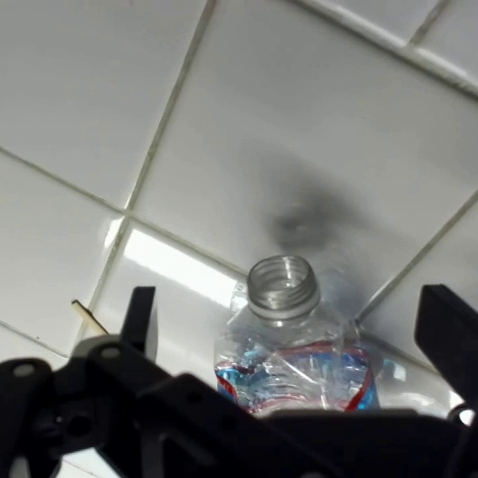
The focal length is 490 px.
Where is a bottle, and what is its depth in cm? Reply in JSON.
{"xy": [291, 356], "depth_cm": 18.7}
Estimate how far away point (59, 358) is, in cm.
27.5
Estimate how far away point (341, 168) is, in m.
0.174
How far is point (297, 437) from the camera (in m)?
0.086
